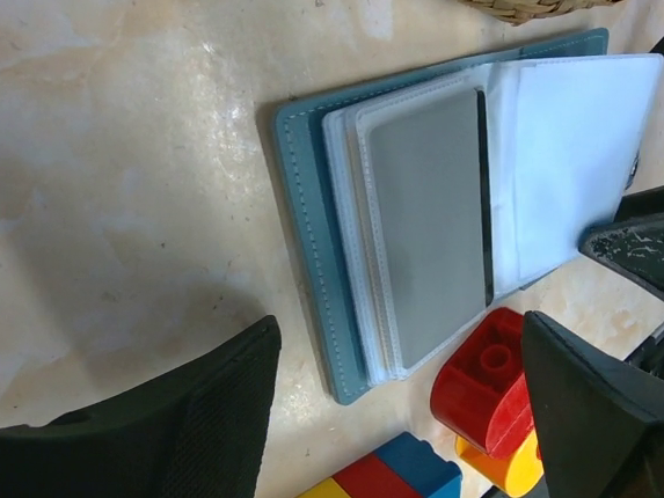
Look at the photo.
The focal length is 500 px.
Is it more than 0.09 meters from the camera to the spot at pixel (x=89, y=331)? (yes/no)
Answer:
Yes.
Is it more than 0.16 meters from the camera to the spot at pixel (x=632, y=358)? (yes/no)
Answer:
Yes.
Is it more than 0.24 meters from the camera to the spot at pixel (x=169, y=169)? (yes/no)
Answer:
No.
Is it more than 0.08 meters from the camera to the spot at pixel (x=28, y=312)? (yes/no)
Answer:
Yes.
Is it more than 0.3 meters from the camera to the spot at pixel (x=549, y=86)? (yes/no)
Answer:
No.
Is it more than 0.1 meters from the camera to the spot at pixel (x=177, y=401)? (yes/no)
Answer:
No.
